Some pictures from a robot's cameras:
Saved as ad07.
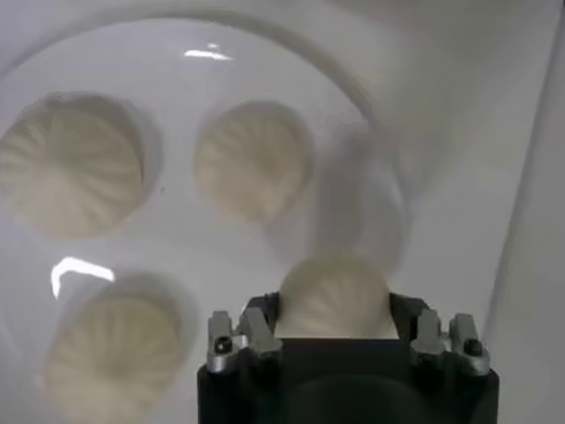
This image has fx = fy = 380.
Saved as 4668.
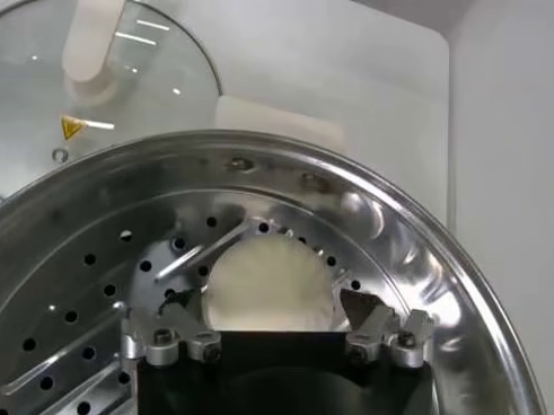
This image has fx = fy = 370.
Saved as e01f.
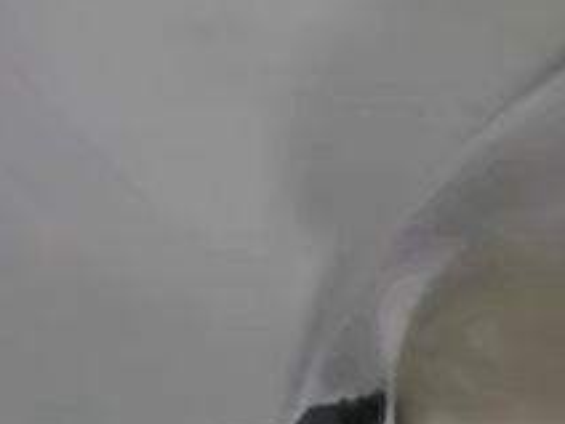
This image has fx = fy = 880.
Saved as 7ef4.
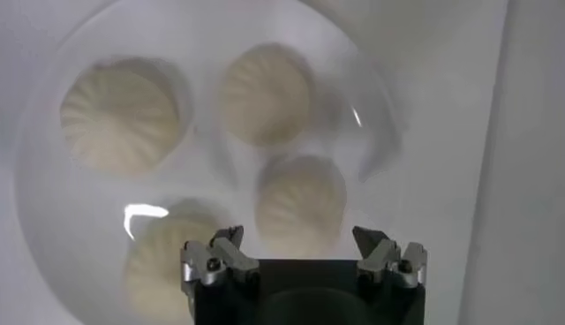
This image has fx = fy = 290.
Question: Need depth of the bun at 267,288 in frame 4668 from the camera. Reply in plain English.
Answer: The bun at 267,288 in frame 4668 lies at roughly 22.8 cm from the camera.

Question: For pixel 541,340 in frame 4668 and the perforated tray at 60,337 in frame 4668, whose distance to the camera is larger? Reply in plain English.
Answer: Measured from the camera, the farther of pixel 541,340 in frame 4668 and the perforated tray at 60,337 in frame 4668 is pixel 541,340 in frame 4668.

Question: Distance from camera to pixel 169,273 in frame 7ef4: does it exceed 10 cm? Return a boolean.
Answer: true

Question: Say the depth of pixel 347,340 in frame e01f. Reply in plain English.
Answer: The distance from the camera to pixel 347,340 in frame e01f is 23.4 cm.

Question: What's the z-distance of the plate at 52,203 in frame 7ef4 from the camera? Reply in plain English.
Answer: The plate at 52,203 in frame 7ef4 is at a depth of 22.8 cm.

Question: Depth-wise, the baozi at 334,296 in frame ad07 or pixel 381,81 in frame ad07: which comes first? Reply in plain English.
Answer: Weighing the baozi at 334,296 in frame ad07 against pixel 381,81 in frame ad07 for camera distance, the nearer is the baozi at 334,296 in frame ad07.

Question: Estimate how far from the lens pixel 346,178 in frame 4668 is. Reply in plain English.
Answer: Pixel 346,178 in frame 4668 appears at a camera distance of 19.4 cm.

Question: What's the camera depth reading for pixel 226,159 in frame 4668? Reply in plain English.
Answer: The camera sees pixel 226,159 in frame 4668 at a depth of 20.4 cm.

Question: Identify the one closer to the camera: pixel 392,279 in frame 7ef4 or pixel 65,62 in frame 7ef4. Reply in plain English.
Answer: Comparing pixel 392,279 in frame 7ef4 and pixel 65,62 in frame 7ef4, the smaller distance from the camera belongs to pixel 392,279 in frame 7ef4.

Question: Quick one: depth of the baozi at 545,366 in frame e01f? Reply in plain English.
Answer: Looking through the camera, the baozi at 545,366 in frame e01f is about 23.0 cm away.

